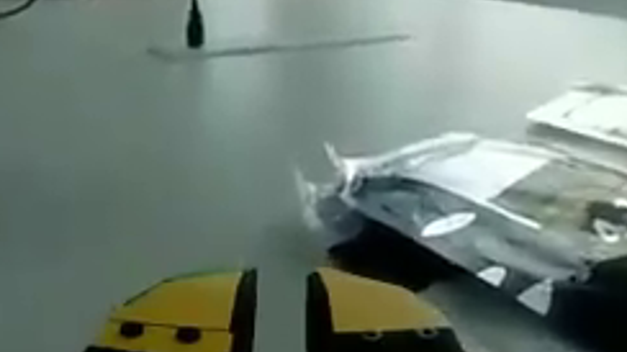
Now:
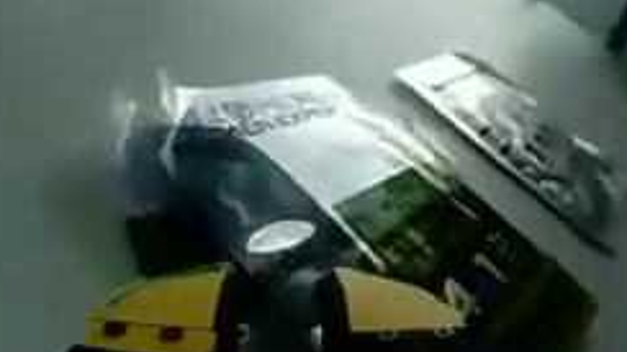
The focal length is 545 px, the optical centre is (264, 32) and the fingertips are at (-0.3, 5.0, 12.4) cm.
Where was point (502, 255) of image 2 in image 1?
out of view
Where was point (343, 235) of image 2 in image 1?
[499, 215]
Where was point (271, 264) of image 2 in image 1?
[445, 241]
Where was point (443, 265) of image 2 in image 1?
[590, 213]
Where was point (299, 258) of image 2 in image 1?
[465, 234]
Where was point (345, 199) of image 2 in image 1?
[496, 194]
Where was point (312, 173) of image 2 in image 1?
[465, 185]
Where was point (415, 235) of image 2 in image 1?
[561, 202]
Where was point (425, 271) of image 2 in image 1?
[576, 218]
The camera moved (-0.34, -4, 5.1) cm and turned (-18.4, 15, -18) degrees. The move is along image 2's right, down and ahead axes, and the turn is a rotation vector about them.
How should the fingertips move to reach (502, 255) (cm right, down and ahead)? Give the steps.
Same point in image 1: out of view, so can't triangulate
Estimated depth ≈ 16.5 cm
Right of the camera ≈ 8.3 cm
Down from the camera ≈ 7.8 cm
From the fingertips = (right, down, depth) − fingertips = (8.3, 7.8, 16.5) − (-0.3, 5.0, 12.4) = (8.6, 2.8, 4.1) cm
Is that point where the fingertips would close? no
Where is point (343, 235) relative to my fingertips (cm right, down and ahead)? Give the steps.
Same point in image 1: (499, 215)
Lens distortion: too large to triangulate
Estimated depth ≈ 15.1 cm
Right of the camera ≈ 2.3 cm
Down from the camera ≈ 6.0 cm
From the fingertips = (right, down, depth) − fingertips = (2.3, 6.0, 15.1) − (-0.3, 5.0, 12.4) = (2.6, 1.0, 2.7) cm
Is that point where the fingertips would close? no
